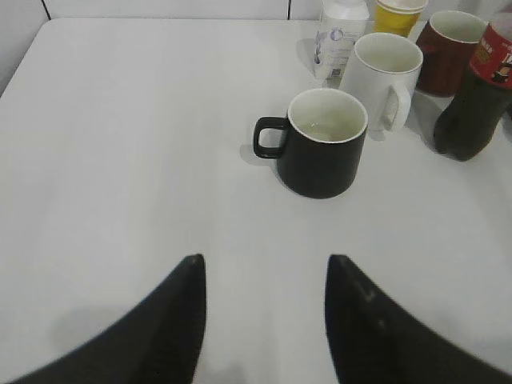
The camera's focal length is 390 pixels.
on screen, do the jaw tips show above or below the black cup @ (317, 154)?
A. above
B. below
B
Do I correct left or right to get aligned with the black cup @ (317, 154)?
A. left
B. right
B
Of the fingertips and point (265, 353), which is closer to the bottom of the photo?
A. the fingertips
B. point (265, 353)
B
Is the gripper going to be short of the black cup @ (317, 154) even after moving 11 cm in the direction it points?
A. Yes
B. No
A
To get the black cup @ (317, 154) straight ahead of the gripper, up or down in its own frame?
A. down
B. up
A
